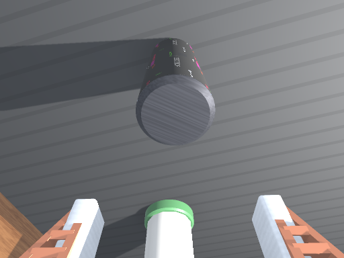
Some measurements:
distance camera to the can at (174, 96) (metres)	0.13
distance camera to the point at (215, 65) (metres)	0.26
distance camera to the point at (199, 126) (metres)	0.14
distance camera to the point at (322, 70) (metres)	0.26
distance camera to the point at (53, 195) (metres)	0.37
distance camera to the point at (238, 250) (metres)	0.47
